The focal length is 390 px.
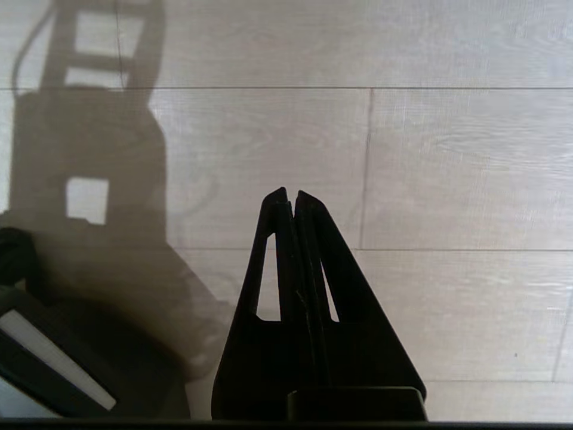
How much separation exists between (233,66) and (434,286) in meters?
0.365

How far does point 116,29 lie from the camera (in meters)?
0.414

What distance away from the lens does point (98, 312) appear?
1.616 feet

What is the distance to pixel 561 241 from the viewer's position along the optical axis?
490mm

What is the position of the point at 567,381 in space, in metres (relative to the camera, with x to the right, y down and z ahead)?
(0.386, 0.230, 0.550)

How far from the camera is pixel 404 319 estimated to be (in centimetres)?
51.3

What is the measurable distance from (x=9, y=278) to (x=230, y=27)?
37.6cm

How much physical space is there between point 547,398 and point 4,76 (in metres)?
0.819

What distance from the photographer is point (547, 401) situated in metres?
0.557

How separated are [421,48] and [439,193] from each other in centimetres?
16.5

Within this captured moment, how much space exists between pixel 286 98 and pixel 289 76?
2.5 centimetres

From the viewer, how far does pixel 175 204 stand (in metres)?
0.468

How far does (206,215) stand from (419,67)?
29.8 centimetres

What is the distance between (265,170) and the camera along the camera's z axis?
0.460m

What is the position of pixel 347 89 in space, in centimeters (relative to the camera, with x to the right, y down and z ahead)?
(6.7, -14.1, 43.8)

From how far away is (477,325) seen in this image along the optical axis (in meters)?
0.516

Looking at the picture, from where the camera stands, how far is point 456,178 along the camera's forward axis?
46.6cm

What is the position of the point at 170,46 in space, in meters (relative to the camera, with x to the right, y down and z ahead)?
(-0.130, -0.187, 0.421)
